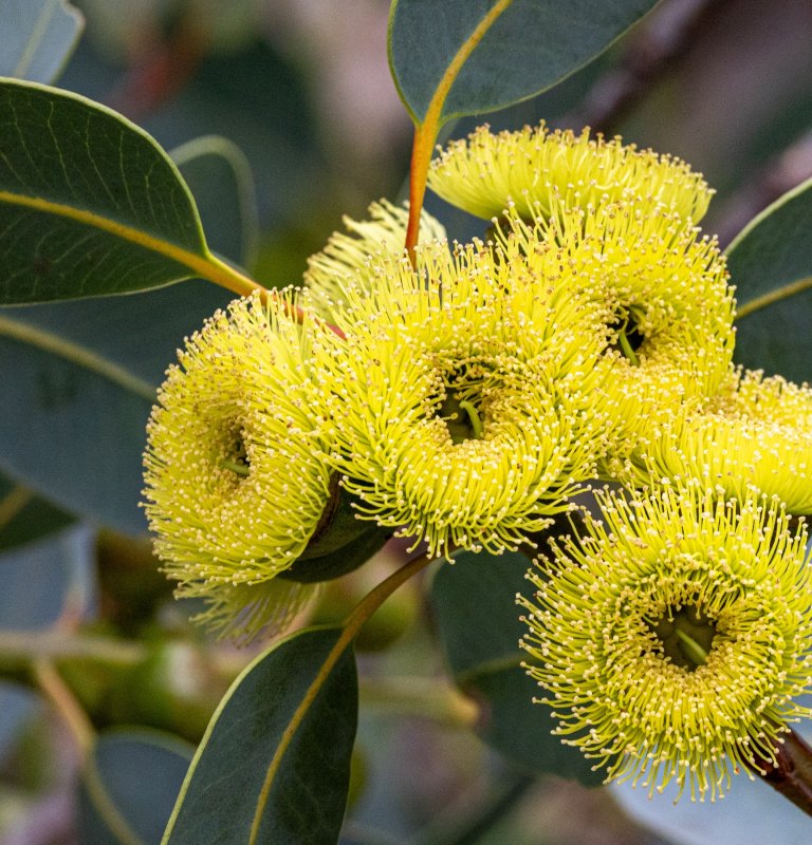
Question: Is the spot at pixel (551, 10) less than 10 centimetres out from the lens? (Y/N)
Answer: N

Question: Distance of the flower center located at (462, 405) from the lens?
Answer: about 25.9 centimetres

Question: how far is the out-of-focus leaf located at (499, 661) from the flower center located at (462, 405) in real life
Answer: about 10.1 centimetres

